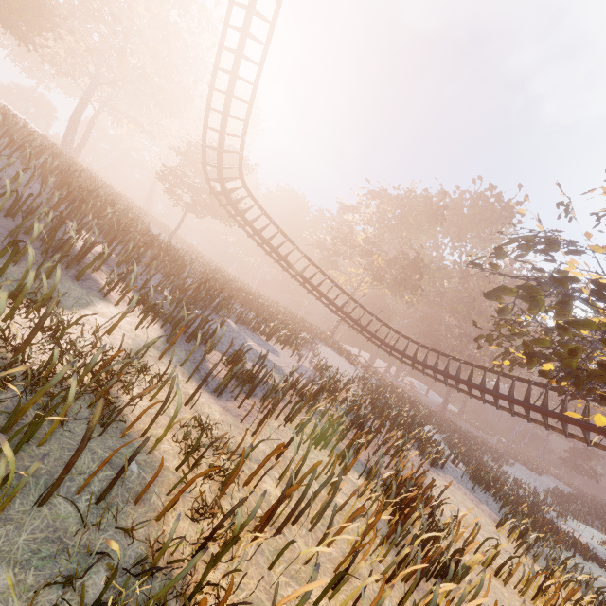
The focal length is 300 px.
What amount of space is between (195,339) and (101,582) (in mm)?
7217

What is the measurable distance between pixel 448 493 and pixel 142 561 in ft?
46.3

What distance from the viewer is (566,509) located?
111ft

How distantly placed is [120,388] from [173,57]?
41544mm

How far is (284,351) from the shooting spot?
738 inches

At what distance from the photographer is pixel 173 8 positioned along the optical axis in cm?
2873

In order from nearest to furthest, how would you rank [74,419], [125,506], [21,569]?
1. [21,569]
2. [125,506]
3. [74,419]

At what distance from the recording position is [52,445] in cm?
364

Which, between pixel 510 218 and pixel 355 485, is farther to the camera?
pixel 510 218

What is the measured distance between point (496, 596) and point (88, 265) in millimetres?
13273

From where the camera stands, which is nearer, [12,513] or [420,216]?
[12,513]

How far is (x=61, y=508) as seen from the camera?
314cm

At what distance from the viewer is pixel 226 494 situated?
484 centimetres

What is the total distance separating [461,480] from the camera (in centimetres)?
1755

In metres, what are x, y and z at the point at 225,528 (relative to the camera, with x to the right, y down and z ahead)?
(-1.09, 3.20, 4.29)

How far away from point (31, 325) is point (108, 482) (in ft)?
10.3

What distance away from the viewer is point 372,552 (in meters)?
5.88

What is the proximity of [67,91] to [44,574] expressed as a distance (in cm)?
7434

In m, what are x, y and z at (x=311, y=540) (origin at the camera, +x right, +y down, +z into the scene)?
(0.14, 4.09, 5.22)

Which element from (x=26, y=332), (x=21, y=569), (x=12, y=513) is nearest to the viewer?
(x=21, y=569)

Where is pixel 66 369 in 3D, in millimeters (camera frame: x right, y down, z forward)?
(-2793, 789, 3582)

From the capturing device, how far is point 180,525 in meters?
3.88
